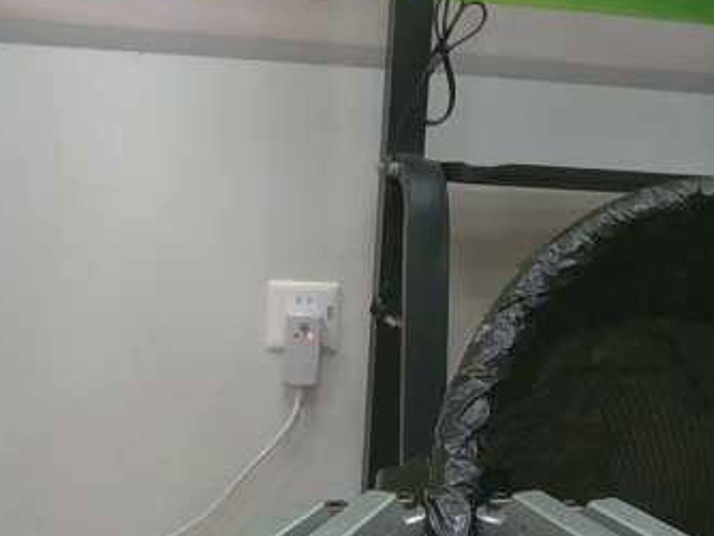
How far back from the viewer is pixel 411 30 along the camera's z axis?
86.3 centimetres

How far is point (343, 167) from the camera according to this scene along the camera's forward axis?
3.323 ft

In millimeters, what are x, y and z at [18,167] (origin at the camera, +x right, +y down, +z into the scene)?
(-383, -113, 970)

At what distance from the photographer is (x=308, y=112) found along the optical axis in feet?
3.28

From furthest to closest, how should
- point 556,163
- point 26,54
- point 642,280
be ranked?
point 556,163, point 26,54, point 642,280

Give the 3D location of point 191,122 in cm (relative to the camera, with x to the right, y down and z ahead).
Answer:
(-19.0, -16.7, 98.5)

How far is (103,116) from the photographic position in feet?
3.19

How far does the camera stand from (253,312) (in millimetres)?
1024

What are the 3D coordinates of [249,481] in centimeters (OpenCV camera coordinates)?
(-13.4, 26.8, 105.1)

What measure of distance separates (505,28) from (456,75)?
0.271ft

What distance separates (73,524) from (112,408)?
154 mm

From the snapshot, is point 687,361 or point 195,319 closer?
point 687,361

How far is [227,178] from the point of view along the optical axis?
1.00 m

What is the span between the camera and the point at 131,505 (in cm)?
103.9

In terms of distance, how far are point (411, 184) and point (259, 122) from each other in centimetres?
28.5

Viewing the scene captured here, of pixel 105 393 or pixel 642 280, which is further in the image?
pixel 105 393

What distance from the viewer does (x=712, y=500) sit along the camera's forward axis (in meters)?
0.26

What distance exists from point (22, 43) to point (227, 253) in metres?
0.32

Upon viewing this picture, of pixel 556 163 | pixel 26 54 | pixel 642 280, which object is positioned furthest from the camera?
pixel 556 163

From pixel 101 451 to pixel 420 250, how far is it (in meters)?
0.51

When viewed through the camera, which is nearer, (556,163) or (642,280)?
(642,280)

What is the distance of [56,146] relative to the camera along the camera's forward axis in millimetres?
972

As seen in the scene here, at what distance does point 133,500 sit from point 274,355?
0.25 metres
